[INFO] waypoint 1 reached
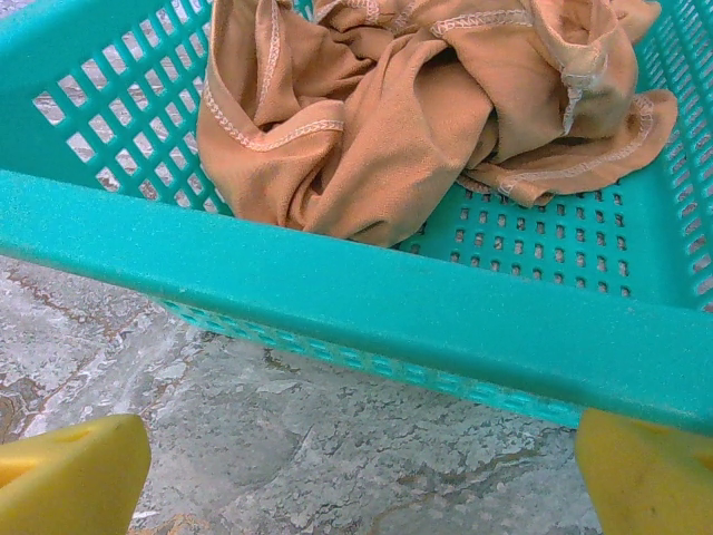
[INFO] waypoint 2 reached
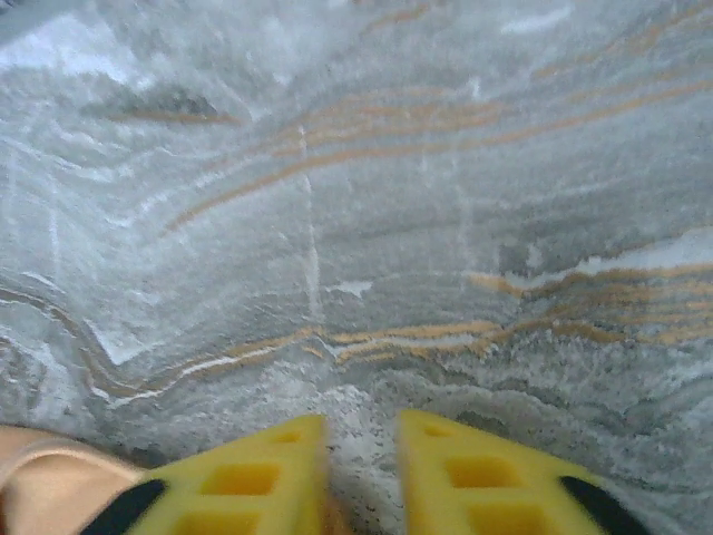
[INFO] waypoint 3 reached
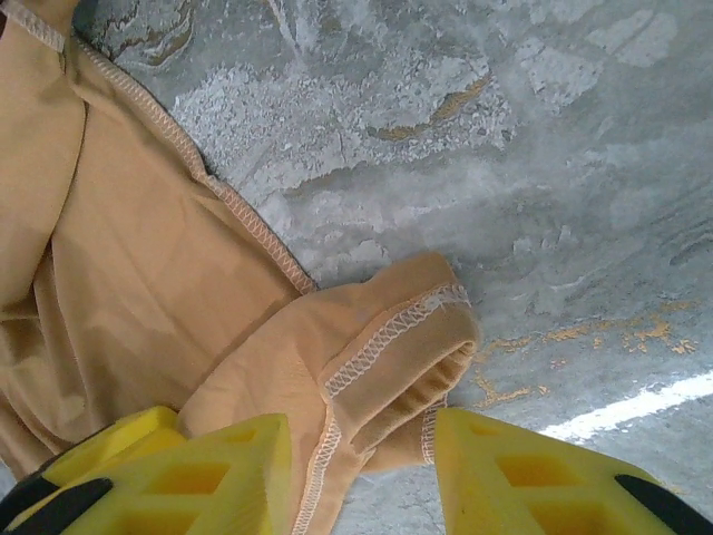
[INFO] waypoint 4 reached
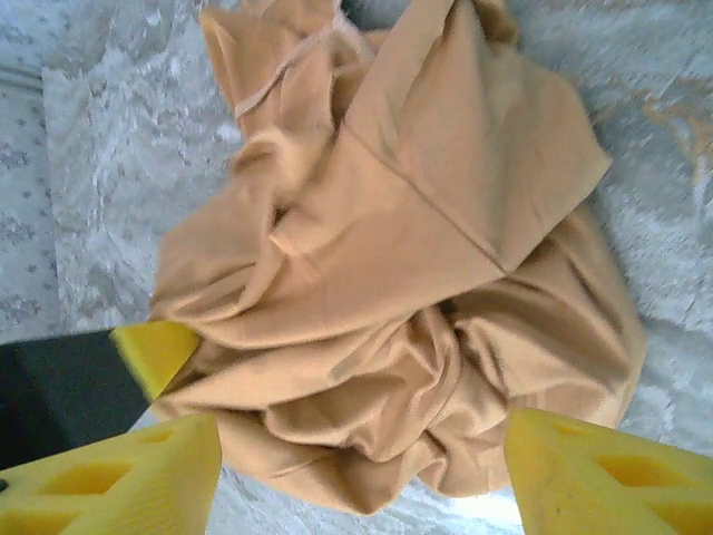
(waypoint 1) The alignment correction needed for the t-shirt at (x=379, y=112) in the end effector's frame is 0.3 in right and 2.2 in up.
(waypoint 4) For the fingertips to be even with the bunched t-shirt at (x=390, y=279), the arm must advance 3.1 in.
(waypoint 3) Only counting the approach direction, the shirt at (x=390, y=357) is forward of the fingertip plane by 1.1 in.
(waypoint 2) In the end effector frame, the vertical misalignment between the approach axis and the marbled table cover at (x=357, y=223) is 1.4 in up.
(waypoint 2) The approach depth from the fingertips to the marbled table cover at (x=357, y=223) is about 1.3 in.
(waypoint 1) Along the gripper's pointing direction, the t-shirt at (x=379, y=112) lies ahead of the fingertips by 3.9 in.
